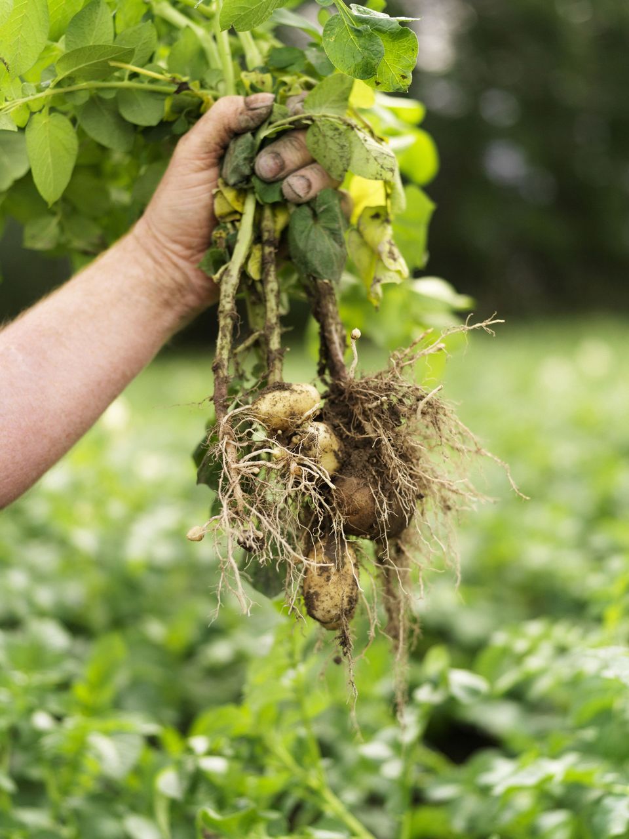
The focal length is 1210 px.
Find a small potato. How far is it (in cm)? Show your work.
Location: (331, 586)
Edge pixels: (331, 629), (332, 546)
Apparent size = sqrt((332 - 331)**2 + (629 - 546)**2) = 83 px
True size ~ 6.1 cm
Depth = focal length * true size / apparent size = 1210 * 6.1 / 83 = 88.9 cm
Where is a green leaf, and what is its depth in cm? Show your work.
Location: (51, 153)
Edge pixels: (50, 113), (52, 203)
Apparent size = sqrt((52 - 50)**2 + (203 - 113)**2) = 90 px
True size ~ 6.9 cm
Depth = focal length * true size / apparent size = 1210 * 6.9 / 90 = 92.8 cm
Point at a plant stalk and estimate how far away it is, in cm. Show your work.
Location: (230, 309)
Edge pixels: (219, 435), (249, 192)
Apparent size = sqrt((249 - 219)**2 + (435 - 192)**2) = 245 px
True size ~ 18.1 cm
Depth = focal length * true size / apparent size = 1210 * 18.1 / 245 = 89.4 cm
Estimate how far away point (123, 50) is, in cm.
89.6
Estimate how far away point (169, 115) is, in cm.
97.1
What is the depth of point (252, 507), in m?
0.885
